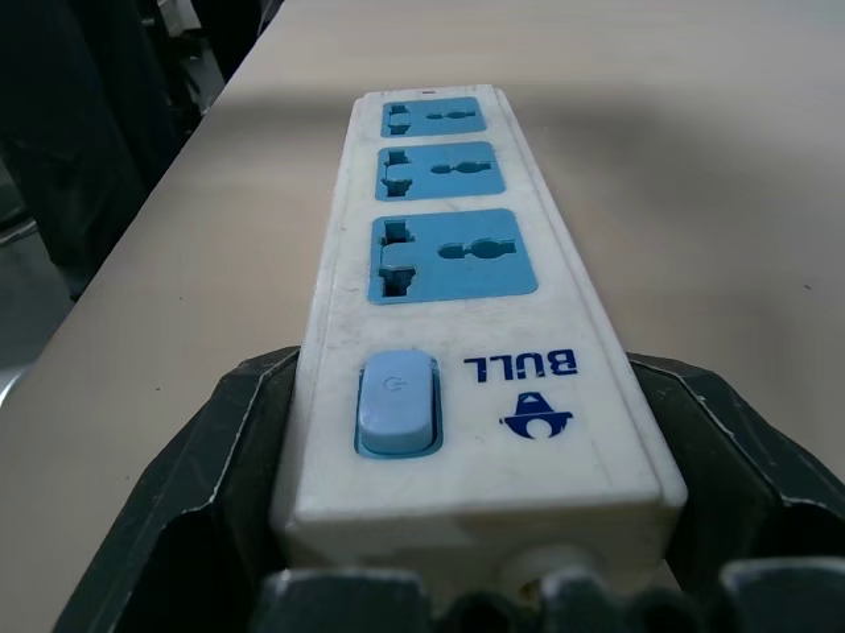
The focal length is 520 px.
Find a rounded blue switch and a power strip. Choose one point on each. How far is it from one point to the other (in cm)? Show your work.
Rounded blue switch: at (398, 422), depth ≈ 7.0 cm
Power strip: at (477, 447), depth ≈ 7.0 cm
Difference across the image ≈ 1.1 cm
Depth difference = 7.0 − 7.0 = 0.0 cm
Distance = √(difference across the image² + depth difference²) = √(1.1² + 0.0²) = 1.1 cm
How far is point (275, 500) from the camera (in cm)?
6.8
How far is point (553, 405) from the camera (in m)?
0.073
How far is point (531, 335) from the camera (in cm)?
8.4
